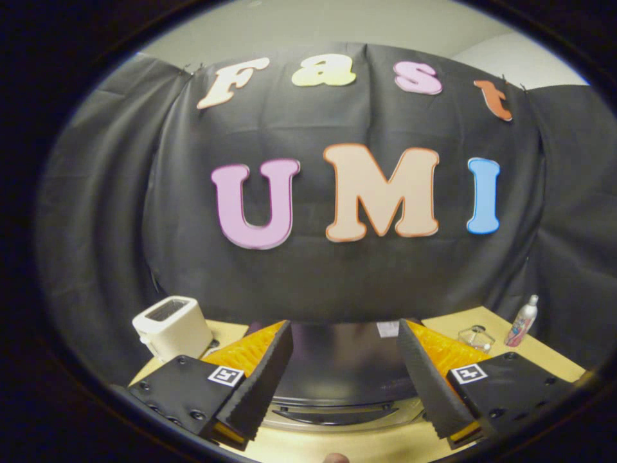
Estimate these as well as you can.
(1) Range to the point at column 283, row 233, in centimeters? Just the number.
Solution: 63.4
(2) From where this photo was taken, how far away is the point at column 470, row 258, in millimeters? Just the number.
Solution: 580
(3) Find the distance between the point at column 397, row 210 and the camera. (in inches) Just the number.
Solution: 23.3
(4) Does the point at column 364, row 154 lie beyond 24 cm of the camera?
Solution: yes
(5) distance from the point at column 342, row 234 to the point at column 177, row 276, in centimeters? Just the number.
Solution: 66.1
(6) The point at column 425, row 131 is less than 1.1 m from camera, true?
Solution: yes
